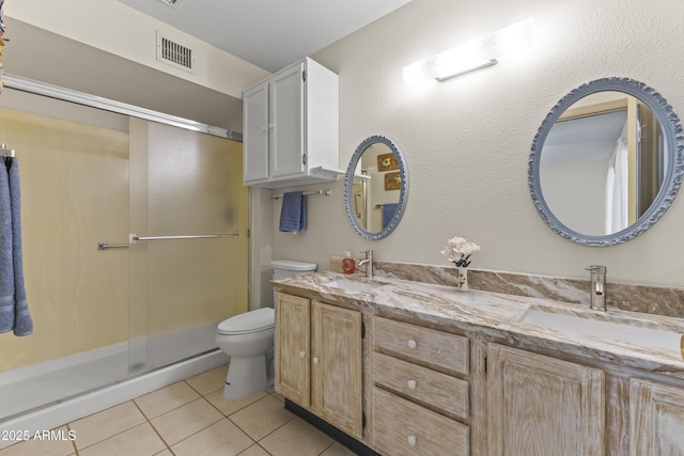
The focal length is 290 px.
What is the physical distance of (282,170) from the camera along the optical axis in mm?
2064

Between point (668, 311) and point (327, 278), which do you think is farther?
point (327, 278)

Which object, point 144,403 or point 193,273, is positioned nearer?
point 144,403

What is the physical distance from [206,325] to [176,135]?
160 centimetres

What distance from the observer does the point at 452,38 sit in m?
1.60

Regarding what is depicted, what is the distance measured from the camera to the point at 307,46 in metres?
2.20

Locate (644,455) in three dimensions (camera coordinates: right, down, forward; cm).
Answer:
(80, 60, 77)

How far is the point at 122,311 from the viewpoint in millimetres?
2473

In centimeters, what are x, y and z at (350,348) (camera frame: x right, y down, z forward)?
(4, 57, 139)

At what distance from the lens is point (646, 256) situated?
1129mm

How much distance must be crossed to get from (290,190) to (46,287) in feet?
6.33

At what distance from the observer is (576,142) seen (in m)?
1.27

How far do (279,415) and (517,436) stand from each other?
133cm

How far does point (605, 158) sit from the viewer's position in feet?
3.97

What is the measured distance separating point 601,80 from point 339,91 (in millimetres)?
1464

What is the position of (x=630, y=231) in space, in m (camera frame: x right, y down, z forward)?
(1.12, 0.01, 1.14)

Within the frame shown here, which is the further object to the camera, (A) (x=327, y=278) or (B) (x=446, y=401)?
(A) (x=327, y=278)

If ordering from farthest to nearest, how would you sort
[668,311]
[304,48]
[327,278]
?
[304,48] > [327,278] > [668,311]

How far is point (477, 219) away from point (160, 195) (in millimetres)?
2209

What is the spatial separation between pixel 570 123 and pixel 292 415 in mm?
2106

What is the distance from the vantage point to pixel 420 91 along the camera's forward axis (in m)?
1.71

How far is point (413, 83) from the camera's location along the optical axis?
68.5 inches

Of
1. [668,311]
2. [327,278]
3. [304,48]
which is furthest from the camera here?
[304,48]
